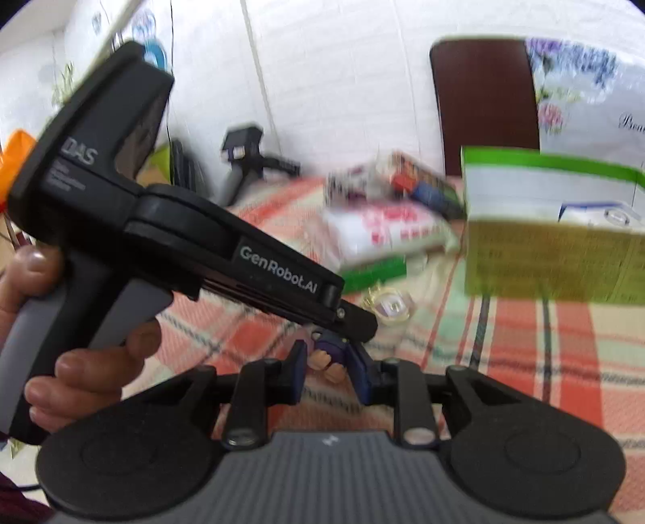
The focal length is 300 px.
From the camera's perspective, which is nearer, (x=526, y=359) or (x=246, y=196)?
(x=526, y=359)

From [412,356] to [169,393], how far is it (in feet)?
0.467

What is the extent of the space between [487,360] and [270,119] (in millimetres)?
648

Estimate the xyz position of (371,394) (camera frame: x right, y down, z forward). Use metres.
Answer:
(0.014, 0.038, 0.096)

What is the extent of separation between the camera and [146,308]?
0.355 ft

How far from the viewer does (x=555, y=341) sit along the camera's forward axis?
160 millimetres

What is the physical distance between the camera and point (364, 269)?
0.817 feet

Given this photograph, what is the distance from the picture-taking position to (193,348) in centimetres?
23.1

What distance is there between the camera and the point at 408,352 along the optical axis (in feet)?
0.595

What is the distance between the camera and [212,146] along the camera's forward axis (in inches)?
28.79

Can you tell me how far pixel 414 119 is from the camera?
0.466 meters

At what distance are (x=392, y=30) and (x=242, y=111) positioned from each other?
0.402 m

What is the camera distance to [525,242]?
0.178 metres

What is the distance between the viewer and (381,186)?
12.82 inches

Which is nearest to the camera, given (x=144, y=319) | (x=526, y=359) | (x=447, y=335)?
(x=144, y=319)

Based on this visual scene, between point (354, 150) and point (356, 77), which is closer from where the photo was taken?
point (356, 77)

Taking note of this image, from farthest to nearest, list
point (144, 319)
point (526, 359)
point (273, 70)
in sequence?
point (273, 70) > point (526, 359) > point (144, 319)

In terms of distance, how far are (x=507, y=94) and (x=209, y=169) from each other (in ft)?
2.535

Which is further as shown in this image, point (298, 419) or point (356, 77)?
point (356, 77)

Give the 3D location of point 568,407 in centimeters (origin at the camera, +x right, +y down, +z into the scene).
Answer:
(13.6, 7.2, 12.0)

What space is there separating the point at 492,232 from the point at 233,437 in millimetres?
195

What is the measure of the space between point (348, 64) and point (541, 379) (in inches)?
22.40

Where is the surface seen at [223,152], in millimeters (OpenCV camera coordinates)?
(-222, -265, 551)
